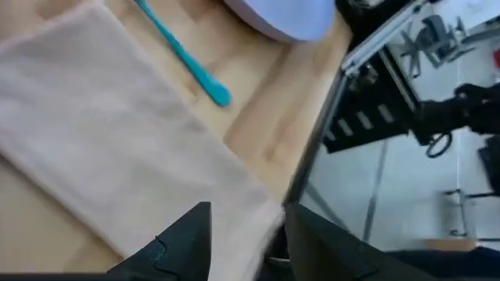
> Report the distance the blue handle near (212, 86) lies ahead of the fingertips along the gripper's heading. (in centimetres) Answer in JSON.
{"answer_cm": 19}
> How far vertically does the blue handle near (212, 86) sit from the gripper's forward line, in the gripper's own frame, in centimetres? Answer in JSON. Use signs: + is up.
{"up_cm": 3}
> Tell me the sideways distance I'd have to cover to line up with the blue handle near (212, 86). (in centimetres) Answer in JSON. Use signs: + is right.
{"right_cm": -2}
